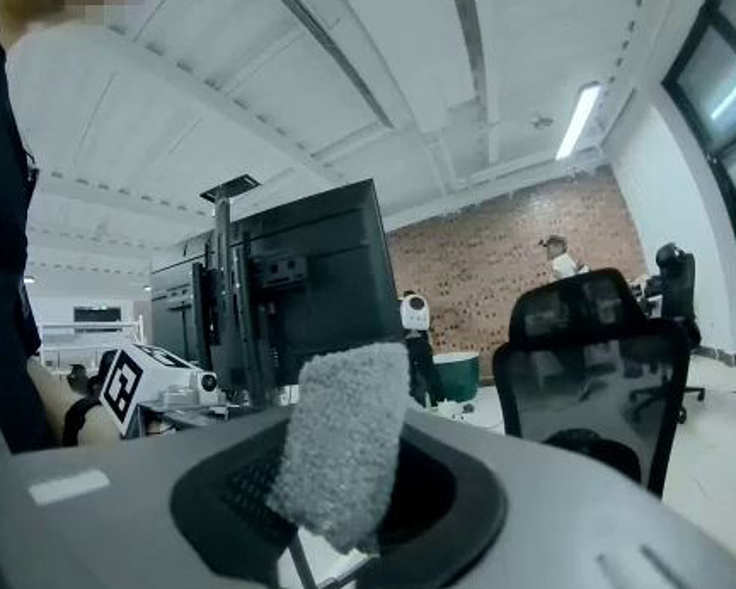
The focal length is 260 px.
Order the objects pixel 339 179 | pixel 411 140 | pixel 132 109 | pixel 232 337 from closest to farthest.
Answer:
pixel 232 337 < pixel 132 109 < pixel 411 140 < pixel 339 179

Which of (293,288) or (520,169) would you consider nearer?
(293,288)

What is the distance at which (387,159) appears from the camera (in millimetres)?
2648

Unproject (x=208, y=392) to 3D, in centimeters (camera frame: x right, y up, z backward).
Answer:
(-15.3, -9.8, -21.8)

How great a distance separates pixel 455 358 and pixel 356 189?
271.3 cm

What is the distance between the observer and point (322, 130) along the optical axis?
2076 millimetres

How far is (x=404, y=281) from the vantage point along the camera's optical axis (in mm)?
3798

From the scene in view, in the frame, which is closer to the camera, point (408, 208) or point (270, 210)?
point (270, 210)

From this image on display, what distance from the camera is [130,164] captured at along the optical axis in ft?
5.374

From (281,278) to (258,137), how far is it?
163.9cm

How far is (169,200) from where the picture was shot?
7.718 ft

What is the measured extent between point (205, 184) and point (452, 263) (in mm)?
3269

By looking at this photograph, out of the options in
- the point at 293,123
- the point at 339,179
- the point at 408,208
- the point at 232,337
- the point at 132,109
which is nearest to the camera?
the point at 232,337

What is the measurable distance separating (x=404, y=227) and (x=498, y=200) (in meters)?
1.414

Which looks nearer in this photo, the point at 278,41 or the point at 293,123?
the point at 278,41

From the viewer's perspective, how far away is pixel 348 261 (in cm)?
87.3

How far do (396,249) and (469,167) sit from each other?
156.0 centimetres

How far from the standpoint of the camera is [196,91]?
119.2 centimetres

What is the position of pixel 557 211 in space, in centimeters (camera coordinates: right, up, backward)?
(257.4, 106.3, -294.7)

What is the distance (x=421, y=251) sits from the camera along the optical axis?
3.708 meters

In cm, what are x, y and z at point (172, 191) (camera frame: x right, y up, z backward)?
(-213.8, 111.1, -223.8)

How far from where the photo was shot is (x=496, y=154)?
265.7cm

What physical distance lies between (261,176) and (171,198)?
1.120 metres
